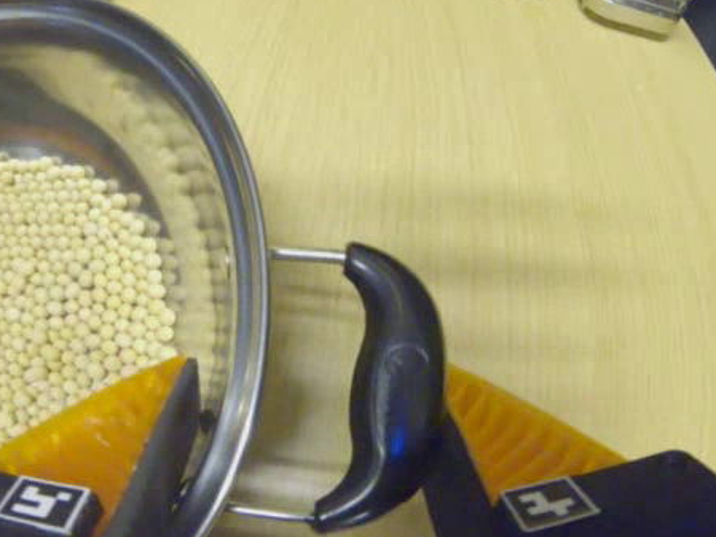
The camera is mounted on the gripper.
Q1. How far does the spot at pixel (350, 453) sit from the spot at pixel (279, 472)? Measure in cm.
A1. 2.6 centimetres.

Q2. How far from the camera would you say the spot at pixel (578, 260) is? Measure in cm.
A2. 21.3 centimetres.

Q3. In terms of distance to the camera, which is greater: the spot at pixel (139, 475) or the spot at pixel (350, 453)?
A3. The spot at pixel (350, 453).

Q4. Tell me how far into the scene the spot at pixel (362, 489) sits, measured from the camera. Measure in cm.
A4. 10.4 centimetres.

